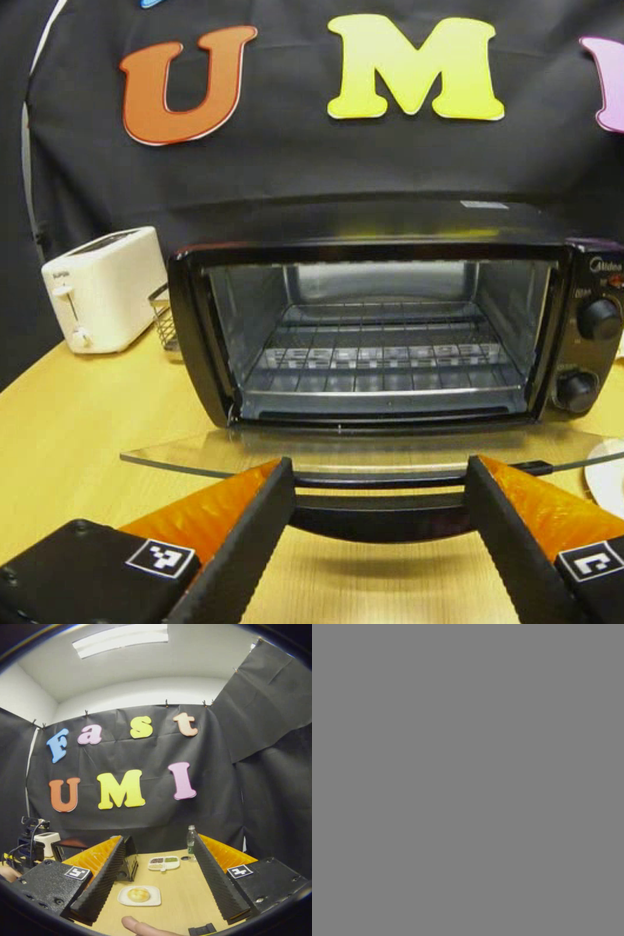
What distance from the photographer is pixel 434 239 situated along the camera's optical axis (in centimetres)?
20.4

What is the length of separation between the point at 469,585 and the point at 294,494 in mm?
134

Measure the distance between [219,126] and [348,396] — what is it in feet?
1.926

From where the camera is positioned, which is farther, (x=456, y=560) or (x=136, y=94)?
(x=136, y=94)

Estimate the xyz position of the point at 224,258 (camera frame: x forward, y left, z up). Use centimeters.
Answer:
(22.8, 5.5, 3.7)

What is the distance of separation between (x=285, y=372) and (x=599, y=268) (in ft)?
0.873

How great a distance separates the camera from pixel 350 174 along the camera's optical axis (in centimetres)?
59.8

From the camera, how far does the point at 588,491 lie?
0.607ft

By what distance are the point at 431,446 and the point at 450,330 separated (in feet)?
0.496

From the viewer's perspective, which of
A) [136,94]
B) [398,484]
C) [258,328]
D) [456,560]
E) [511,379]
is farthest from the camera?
[136,94]

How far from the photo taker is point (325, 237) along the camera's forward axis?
223mm

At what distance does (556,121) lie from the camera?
493mm

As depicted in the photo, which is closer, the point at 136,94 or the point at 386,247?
the point at 386,247

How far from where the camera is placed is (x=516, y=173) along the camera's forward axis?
1.797 ft

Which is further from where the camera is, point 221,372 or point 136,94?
point 136,94

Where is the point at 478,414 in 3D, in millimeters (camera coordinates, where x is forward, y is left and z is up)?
(254, -123, -90)

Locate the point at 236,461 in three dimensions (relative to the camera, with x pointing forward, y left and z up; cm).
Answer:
(28.3, 6.7, -13.6)

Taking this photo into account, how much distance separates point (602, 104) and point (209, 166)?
766 millimetres

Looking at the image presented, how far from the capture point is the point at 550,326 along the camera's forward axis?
0.212 metres

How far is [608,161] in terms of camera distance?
19.58 inches

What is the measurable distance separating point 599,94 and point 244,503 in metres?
0.856

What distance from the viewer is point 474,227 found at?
9.02 inches

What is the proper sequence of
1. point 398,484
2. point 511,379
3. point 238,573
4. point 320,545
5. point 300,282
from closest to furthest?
1. point 238,573
2. point 398,484
3. point 320,545
4. point 511,379
5. point 300,282
